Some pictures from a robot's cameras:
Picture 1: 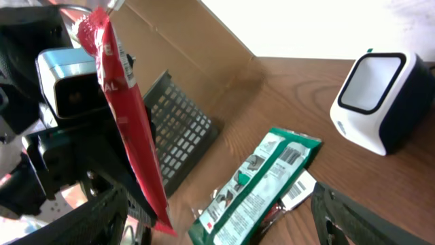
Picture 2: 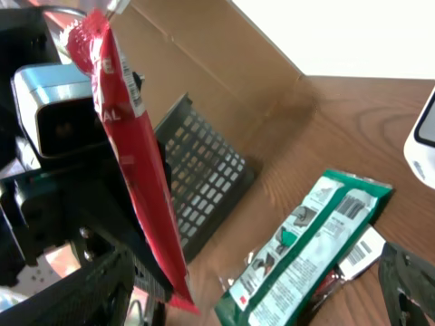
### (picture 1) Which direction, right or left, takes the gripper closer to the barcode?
right

